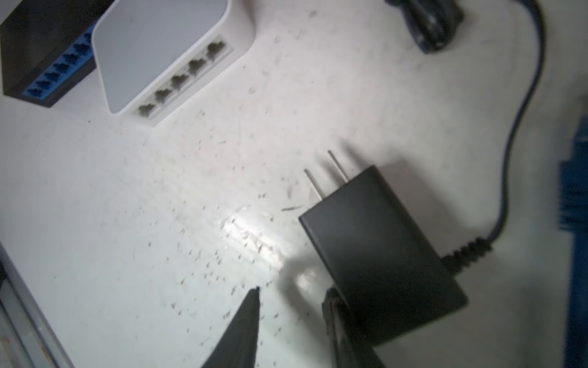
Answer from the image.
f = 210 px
- At what distance from the camera does the black power adapter seen at (x=378, y=252) appear (meters)? No need to be exact.
- 0.07m
- Could you estimate how far the black switch seen at (x=48, y=64) is from the camera (meters)? No need to be exact.
- 0.16m
- Find the distance between point (x=474, y=156) and the camera. Use meters. No need to be exact.
- 0.08m
- What's the camera's distance to point (x=482, y=63) (meters)? No need to be exact.
- 0.08m
- What is the distance between point (x=170, y=171) and point (x=493, y=173), measured point to point (meters)? No need to be exact.
- 0.17m
- How far off is point (x=203, y=48) from whoever took this picture (meters)? No need to be exact.
- 0.11m
- Point (x=379, y=128) is how far from the camera (meters)? No need to be exact.
- 0.09m
- how much deeper in the frame is point (x=170, y=171) than point (x=493, y=173)
Use meters. No need to be exact.
- 0.06m
